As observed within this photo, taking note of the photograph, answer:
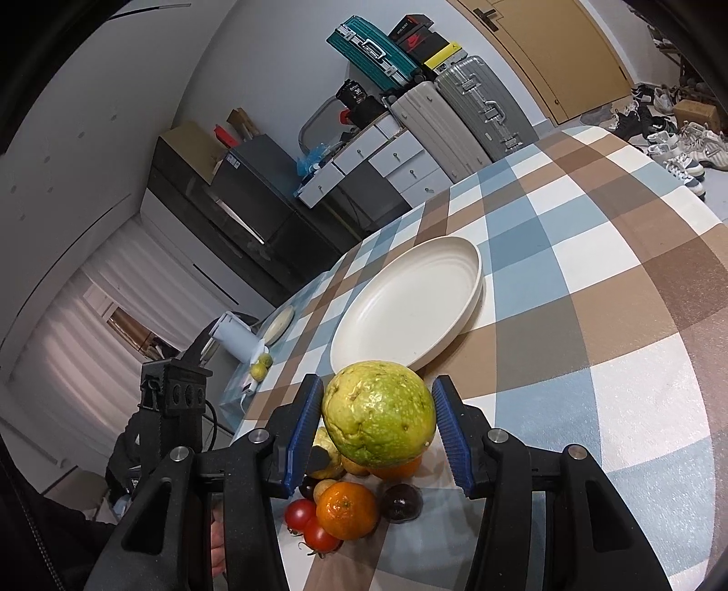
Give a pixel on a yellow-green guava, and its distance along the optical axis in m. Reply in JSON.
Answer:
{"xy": [380, 421], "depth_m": 0.096}

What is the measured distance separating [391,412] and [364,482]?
13.4 cm

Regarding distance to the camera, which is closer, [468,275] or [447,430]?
[447,430]

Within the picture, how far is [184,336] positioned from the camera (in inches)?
114.45

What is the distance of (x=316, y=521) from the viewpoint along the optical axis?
159mm

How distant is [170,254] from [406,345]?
3914mm

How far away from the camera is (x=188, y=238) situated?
2660 millimetres

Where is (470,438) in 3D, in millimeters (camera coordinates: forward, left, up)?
(76, -29, -38)

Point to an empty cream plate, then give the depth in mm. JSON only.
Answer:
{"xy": [473, 291], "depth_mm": 211}

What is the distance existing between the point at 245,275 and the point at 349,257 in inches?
104.53

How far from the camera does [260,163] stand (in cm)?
187.5

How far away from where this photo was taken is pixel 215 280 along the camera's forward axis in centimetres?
307.6

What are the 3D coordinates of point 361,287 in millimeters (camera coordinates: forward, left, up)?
(480, 26, 48)

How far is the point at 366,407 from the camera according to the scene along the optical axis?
0.325ft

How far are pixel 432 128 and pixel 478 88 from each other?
395 millimetres

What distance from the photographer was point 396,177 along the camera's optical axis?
1.687 metres

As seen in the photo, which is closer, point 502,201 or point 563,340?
point 563,340

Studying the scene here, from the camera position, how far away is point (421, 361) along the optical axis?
0.690 feet

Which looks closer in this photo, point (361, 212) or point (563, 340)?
point (563, 340)
